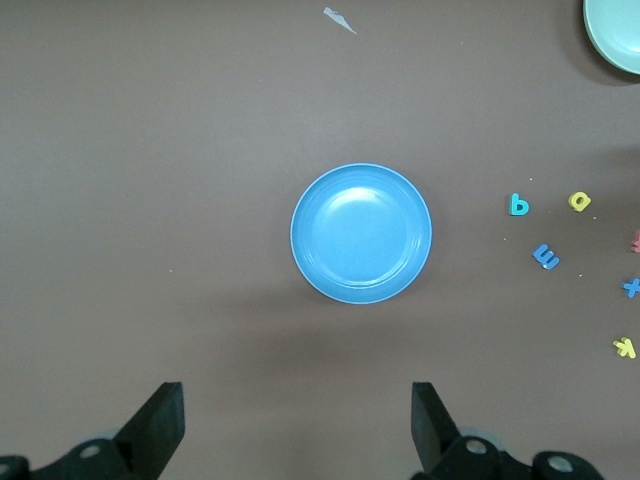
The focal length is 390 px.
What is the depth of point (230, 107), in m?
0.542
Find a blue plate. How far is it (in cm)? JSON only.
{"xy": [360, 232], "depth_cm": 55.7}
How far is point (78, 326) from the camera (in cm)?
57.8
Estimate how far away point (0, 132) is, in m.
0.543
